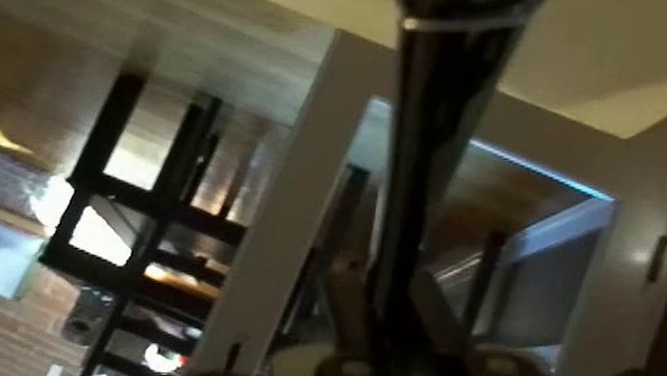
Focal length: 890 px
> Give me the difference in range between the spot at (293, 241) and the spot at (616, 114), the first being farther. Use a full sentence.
Behind the spot at (616, 114), at a greater camera distance, sits the spot at (293, 241), by 1.41 m.
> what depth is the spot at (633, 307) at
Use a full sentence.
The spot at (633, 307) appears at a camera distance of 1.85 m.
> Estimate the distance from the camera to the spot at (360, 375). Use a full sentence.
The camera sees the spot at (360, 375) at a depth of 0.13 m.
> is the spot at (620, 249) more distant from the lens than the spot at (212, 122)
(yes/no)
no
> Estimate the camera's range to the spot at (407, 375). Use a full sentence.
The spot at (407, 375) lies at roughly 0.14 m from the camera.
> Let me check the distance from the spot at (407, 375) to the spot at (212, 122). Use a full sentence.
Measured point to point, the spot at (407, 375) and the spot at (212, 122) are 3.32 m apart.
